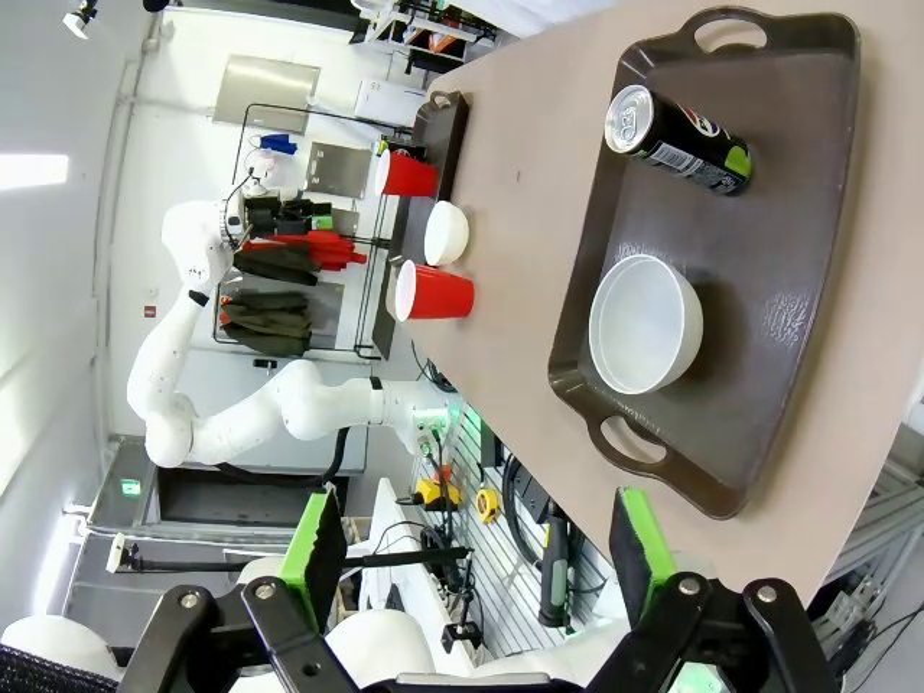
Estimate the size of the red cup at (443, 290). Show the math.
Physical size ≈ 12.7 cm
Opposite edges: (396, 290), (474, 290)
Size in the image = 474 - 396 = 78 px
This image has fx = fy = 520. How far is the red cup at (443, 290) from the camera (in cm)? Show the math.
Depth = focal length · physical size / size in the image = 520 · 12.7 / 78 = 84.7 cm
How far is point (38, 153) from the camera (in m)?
2.13
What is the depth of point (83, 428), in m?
3.49
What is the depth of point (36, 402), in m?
2.59
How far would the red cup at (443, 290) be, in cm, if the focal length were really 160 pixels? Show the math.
Depth = focal length · physical size / size in the image = 160 · 12.7 / 78 = 26.1 cm
